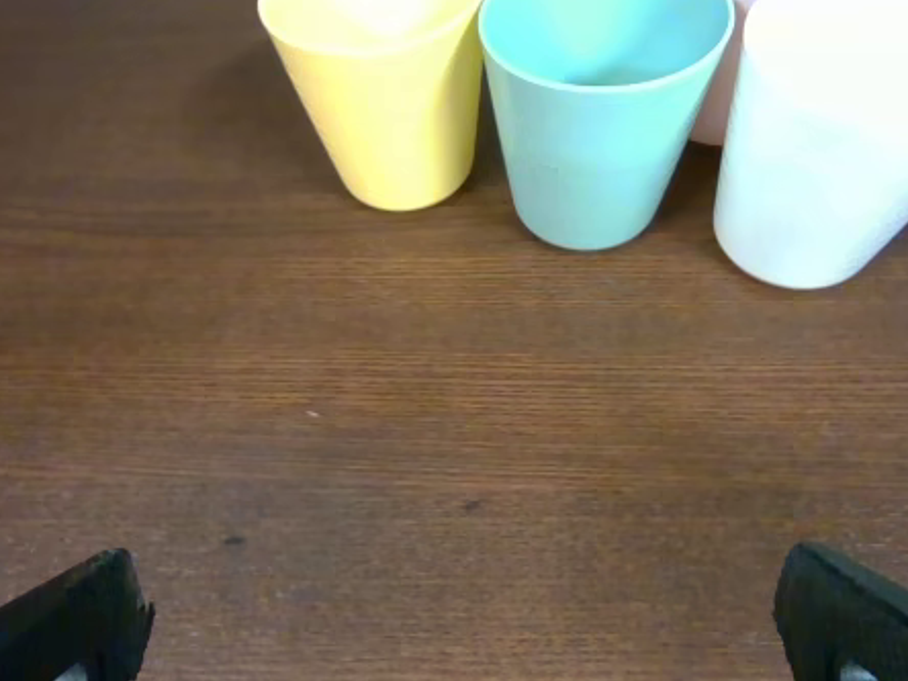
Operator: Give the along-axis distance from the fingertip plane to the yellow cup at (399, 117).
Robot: 17.0 cm
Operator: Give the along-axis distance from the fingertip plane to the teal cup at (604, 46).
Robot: 19.9 cm
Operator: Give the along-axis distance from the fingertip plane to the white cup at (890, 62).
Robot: 14.1 cm
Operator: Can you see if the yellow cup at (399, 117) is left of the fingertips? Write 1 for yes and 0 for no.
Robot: 1
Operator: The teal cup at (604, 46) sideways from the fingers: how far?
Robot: right 5.0 cm
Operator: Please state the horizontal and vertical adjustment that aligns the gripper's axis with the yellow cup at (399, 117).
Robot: left 2.4 cm, up 4.3 cm
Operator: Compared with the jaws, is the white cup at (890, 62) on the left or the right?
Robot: right
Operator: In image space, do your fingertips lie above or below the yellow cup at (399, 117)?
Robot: below
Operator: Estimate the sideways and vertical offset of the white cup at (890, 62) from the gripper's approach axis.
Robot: right 12.5 cm, up 6.2 cm
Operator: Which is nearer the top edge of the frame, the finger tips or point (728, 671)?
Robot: the finger tips
